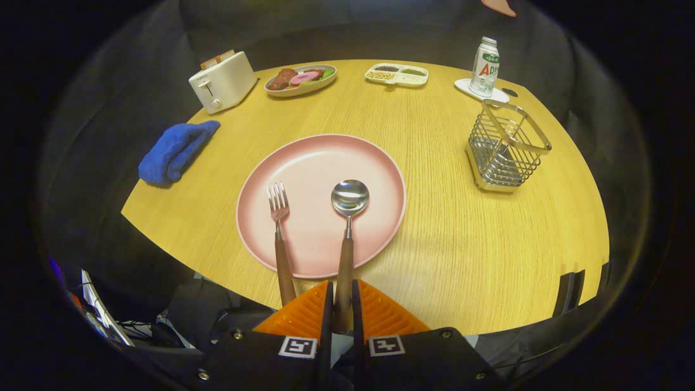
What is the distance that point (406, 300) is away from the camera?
0.182 m

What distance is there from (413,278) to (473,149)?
0.217 m

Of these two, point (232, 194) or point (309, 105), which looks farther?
point (309, 105)

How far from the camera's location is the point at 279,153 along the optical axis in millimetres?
295

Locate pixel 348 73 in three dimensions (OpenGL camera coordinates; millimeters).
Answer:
(4, 424, -529)

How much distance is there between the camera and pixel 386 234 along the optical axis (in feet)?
0.704

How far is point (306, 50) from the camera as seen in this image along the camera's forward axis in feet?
2.043

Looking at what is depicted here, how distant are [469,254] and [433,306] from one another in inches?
3.10

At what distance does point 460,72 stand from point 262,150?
0.672 meters

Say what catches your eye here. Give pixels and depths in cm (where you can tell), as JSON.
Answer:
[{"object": "spoon", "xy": [348, 211], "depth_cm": 24.1}, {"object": "desk", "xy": [454, 250], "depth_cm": 20.6}, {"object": "fork", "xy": [279, 237], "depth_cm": 21.7}, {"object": "wire cutlery holder", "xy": [505, 151]}, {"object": "pink plate", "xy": [378, 161], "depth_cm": 27.4}, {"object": "bottle", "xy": [485, 65]}]

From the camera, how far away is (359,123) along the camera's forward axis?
36.1 cm

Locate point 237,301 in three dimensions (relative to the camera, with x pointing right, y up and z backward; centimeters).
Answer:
(-37.6, -41.0, -55.1)

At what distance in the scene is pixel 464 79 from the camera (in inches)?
17.18

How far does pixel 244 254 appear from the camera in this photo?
0.238 meters

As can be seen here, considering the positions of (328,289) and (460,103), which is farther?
(460,103)

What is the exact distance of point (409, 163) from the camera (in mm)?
289

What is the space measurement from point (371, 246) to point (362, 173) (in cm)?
11.6
